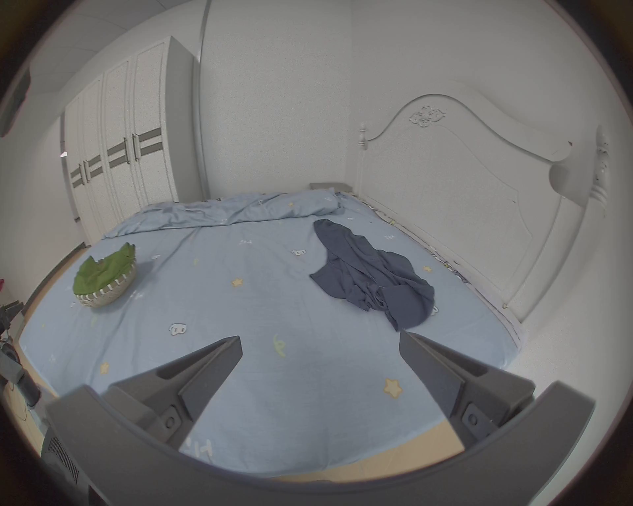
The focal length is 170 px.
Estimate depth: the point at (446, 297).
Roughly 41.1cm from the viewpoint.
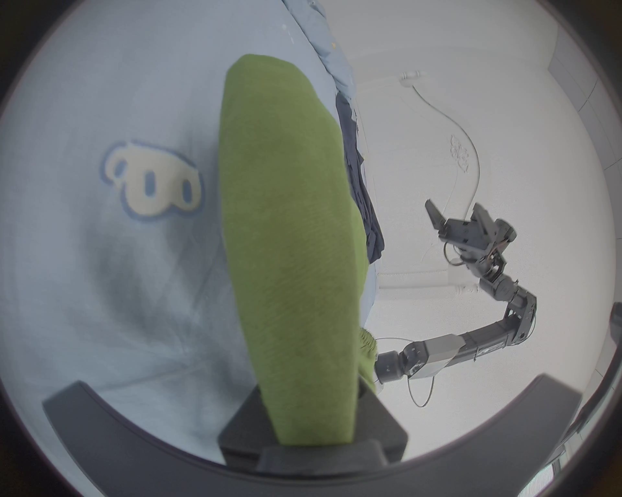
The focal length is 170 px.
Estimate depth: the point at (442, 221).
Roughly 26.0cm from the viewpoint.
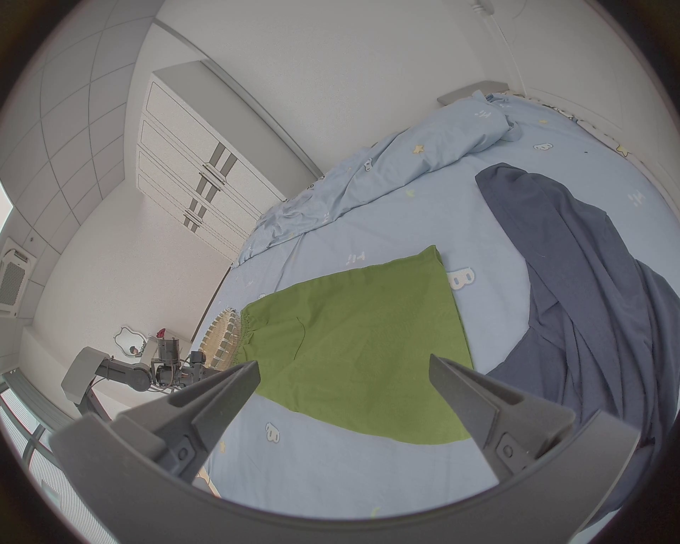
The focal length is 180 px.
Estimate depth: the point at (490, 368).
Roughly 15.7cm from the viewpoint.
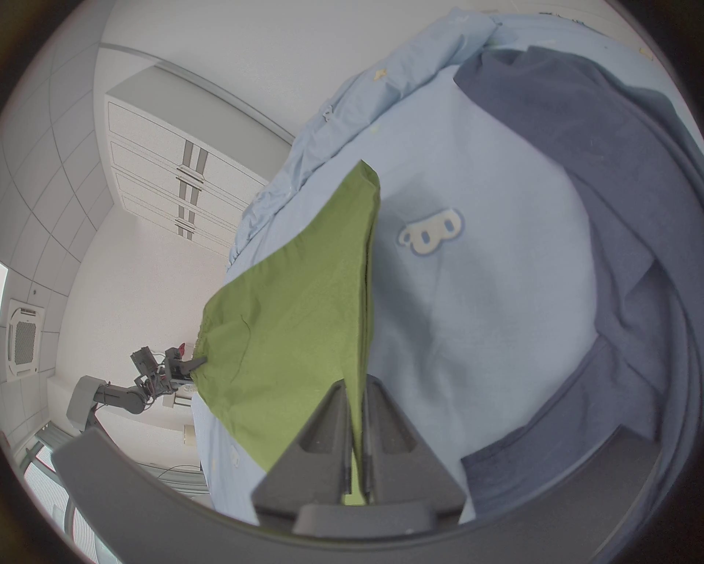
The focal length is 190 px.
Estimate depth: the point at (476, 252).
Roughly 10.2cm from the viewpoint.
